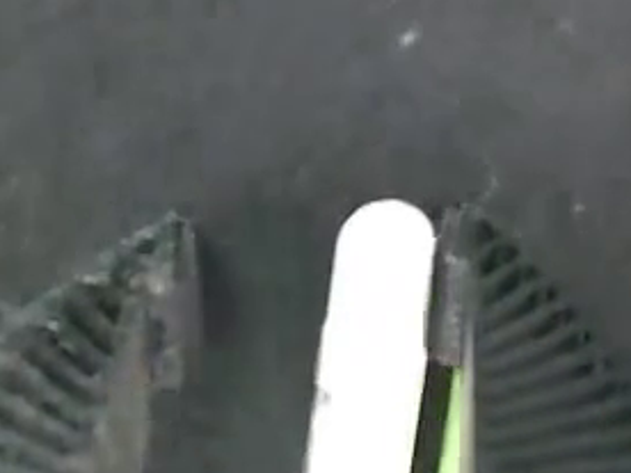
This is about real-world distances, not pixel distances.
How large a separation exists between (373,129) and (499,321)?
1.30 inches

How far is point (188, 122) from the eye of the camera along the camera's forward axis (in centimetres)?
13.4

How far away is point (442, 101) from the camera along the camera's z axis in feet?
0.443

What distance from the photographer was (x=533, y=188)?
5.48 inches

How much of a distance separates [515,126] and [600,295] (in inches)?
1.06

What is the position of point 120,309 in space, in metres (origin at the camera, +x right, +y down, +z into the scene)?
(-0.022, 0.008, 0.116)

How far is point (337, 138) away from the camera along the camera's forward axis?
134 millimetres

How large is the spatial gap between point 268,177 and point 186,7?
0.080 ft

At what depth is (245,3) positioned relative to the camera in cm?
13.0

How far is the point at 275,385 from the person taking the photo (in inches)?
5.72

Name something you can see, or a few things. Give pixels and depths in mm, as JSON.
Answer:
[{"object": "white rod", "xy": [366, 405], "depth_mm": 131}]

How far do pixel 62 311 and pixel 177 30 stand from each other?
0.131ft

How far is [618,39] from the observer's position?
13.2 cm

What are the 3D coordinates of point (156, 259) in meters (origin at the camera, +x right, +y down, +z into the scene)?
(-0.019, 0.003, 0.123)

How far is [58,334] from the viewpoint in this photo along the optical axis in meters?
0.109
